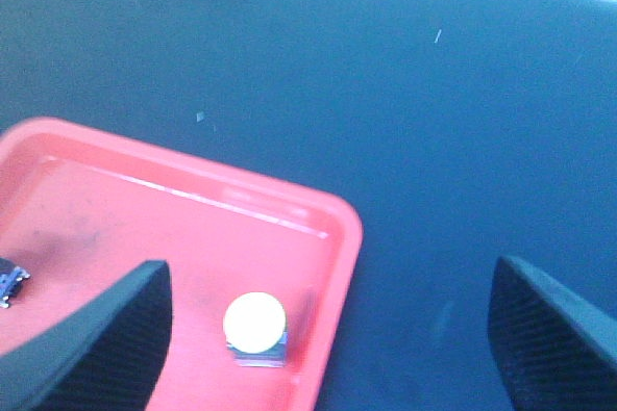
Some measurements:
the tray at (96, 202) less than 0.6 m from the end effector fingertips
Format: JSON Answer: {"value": true}
